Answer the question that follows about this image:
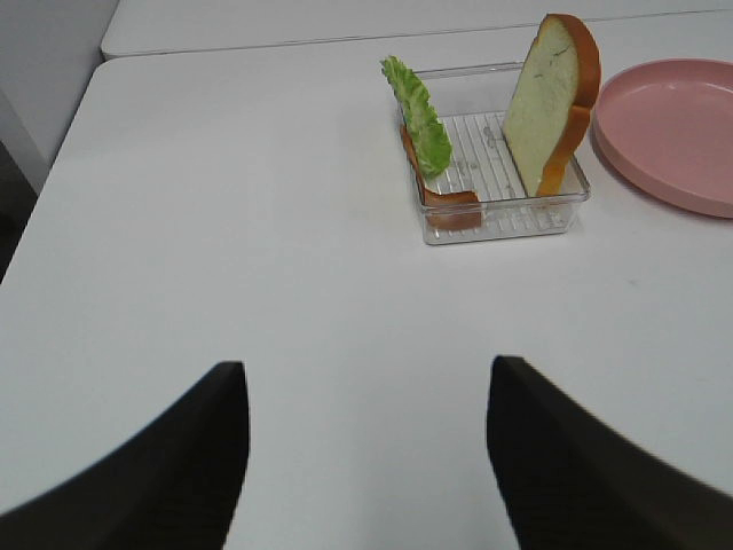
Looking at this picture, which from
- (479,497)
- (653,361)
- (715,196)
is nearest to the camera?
(479,497)

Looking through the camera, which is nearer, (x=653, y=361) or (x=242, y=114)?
(x=653, y=361)

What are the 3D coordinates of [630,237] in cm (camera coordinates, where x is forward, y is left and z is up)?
(47.1, -22.0, 1.0)

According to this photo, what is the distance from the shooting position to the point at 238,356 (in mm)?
409

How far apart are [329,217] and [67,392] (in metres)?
0.240

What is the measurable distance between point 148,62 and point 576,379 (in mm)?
583

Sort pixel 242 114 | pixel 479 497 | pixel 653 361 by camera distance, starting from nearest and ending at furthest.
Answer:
pixel 479 497 → pixel 653 361 → pixel 242 114

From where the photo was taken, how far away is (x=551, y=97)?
454 millimetres

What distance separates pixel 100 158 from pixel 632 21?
629 millimetres

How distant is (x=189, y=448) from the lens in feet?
0.280

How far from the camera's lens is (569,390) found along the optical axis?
15.08 inches

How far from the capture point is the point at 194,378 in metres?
0.399

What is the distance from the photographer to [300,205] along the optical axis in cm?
50.9

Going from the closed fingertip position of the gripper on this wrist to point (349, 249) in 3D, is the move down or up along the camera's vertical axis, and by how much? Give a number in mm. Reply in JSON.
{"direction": "up", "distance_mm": 32}

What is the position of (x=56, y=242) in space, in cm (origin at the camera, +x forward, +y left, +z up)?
(49.0, 26.4, 0.6)

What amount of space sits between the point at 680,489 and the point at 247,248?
43.1cm

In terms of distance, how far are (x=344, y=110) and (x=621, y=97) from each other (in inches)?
11.05

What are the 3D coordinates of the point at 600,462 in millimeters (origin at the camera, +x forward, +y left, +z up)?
(78, -32, -29)

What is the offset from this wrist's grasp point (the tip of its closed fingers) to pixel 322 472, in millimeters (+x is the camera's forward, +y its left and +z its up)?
(232, 26, -107)

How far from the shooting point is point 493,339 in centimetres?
41.1

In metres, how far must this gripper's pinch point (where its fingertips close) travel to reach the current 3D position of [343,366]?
0.285

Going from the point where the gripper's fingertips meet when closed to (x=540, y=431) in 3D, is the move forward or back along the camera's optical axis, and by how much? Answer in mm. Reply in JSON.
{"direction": "back", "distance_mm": 30}

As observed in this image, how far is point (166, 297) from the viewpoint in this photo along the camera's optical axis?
447mm

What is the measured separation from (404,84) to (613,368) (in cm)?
28.0

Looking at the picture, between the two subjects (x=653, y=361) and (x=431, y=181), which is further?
(x=431, y=181)

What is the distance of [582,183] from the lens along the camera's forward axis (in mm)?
444
